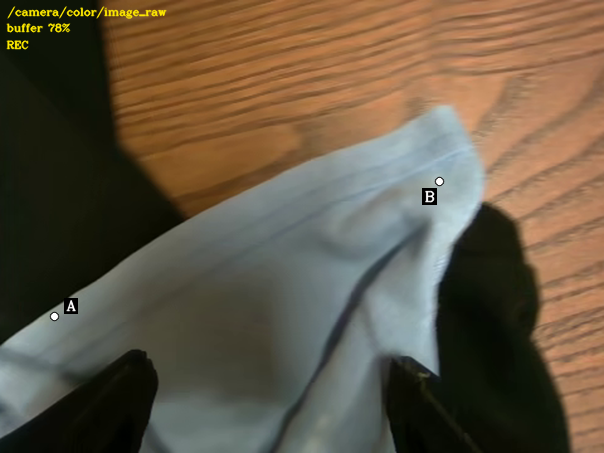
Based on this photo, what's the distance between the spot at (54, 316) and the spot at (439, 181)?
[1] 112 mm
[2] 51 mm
1
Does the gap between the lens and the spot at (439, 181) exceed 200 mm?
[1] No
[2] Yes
1
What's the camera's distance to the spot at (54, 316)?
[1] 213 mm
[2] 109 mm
2
